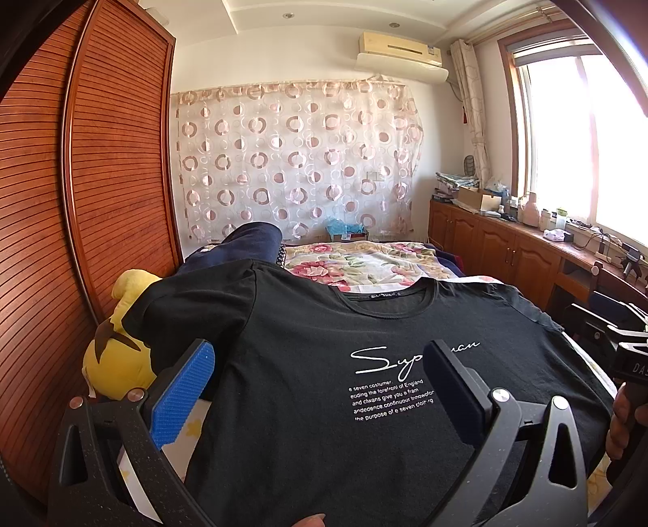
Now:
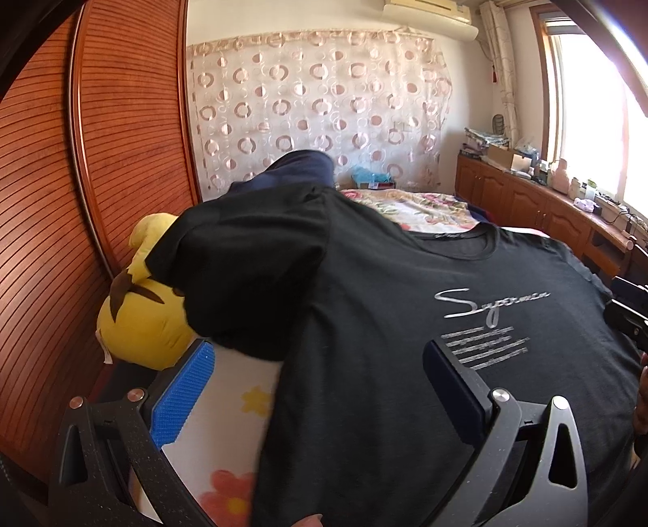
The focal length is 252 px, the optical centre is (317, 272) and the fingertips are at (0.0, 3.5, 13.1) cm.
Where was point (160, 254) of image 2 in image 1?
[132, 316]
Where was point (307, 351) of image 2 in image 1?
[225, 396]
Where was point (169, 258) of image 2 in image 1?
[139, 321]
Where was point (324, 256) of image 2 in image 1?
[244, 327]
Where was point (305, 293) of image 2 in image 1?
[229, 354]
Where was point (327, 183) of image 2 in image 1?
[267, 258]
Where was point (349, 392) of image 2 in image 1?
[256, 427]
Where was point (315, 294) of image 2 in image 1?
[235, 356]
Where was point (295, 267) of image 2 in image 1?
[224, 334]
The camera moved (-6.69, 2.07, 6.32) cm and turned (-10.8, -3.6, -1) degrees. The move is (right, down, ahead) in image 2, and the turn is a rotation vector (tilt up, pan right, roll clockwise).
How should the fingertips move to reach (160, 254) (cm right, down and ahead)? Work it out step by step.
In image 1: (132, 316)
Lens distortion: too large to triangulate
Estimated depth ~ 21.4 cm
Right of the camera ~ -15.6 cm
Down from the camera ~ -1.9 cm
From the fingertips = (right, down, depth) - fingertips = (-15.6, -1.9, 21.4) - (0.0, 3.5, 13.1) = (-15.6, -5.4, 8.3) cm
Between the fingers? no
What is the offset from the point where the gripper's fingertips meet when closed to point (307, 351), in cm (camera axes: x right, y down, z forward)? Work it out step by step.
In image 1: (225, 396)
Lens distortion: too large to triangulate
Estimated depth ~ 17.6 cm
Right of the camera ~ -0.7 cm
Down from the camera ~ 5.7 cm
From the fingertips = (right, down, depth) - fingertips = (-0.7, 5.7, 17.6) - (0.0, 3.5, 13.1) = (-0.7, 2.2, 4.5) cm
Between the fingers? no
